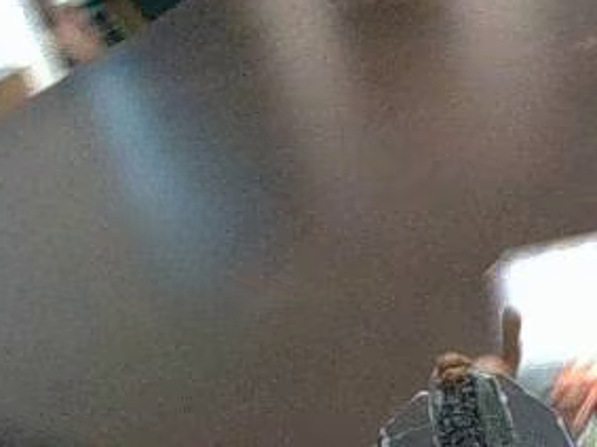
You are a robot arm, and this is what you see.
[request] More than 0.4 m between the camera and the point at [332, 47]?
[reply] Yes
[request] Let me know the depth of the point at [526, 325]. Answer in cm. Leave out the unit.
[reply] 34.1
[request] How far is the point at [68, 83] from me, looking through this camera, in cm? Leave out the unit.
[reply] 91.5
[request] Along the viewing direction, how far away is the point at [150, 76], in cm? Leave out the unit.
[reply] 88.0
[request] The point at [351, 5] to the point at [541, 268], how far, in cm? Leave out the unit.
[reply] 58.5
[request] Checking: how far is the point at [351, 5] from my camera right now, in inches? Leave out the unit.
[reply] 35.8
